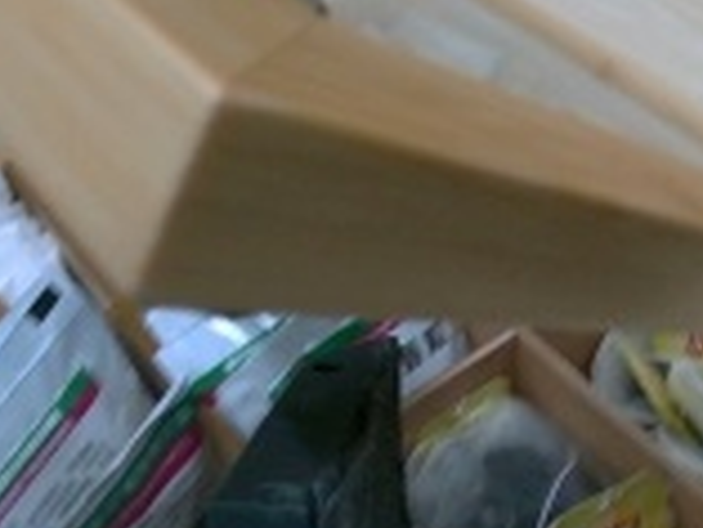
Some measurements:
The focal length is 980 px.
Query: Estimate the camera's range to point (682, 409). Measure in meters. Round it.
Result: 0.24 m
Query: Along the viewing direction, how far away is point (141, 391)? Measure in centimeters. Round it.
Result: 25 cm
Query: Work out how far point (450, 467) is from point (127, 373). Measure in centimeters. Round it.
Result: 8 cm
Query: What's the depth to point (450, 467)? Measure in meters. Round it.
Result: 0.23 m
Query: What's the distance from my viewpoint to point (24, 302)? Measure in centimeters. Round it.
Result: 24 cm
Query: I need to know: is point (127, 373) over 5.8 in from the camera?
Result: Yes
